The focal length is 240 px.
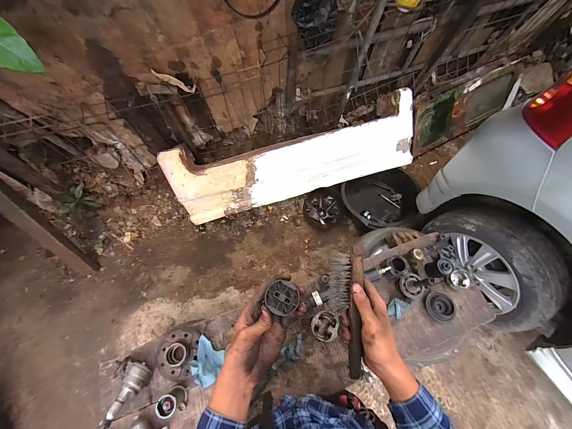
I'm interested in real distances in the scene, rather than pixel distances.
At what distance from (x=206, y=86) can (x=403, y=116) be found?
1.023m

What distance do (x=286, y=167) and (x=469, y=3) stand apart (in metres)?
1.137

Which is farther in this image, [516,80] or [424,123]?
[516,80]

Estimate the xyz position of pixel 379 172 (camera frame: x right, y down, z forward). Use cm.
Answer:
(57.1, -25.6, 148.6)

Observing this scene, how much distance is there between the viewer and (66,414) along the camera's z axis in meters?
1.068

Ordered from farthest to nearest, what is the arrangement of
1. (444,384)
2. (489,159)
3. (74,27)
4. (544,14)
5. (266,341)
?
(544,14) > (444,384) > (489,159) > (74,27) > (266,341)

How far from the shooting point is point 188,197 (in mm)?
1240

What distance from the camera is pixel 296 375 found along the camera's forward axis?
75.9 cm

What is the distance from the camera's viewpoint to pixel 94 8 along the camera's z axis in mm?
701

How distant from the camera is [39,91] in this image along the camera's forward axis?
0.845 metres

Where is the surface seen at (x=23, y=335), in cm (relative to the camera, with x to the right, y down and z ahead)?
(-129.3, 59.6, 119.8)

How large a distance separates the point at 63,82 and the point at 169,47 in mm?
386

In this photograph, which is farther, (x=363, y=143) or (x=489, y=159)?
(x=363, y=143)

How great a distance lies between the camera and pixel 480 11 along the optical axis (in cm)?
131.4

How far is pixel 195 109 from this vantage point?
3.713 feet

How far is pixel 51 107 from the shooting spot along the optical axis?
0.908 m

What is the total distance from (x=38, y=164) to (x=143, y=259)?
27.38 inches

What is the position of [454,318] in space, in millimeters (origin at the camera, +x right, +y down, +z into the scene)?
(575, 355, 830)

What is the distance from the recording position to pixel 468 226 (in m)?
1.063

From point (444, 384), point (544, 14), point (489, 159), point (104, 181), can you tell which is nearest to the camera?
point (489, 159)

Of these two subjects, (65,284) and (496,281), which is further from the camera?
(65,284)

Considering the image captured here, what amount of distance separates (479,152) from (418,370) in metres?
1.061

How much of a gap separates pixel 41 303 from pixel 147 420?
108.2cm
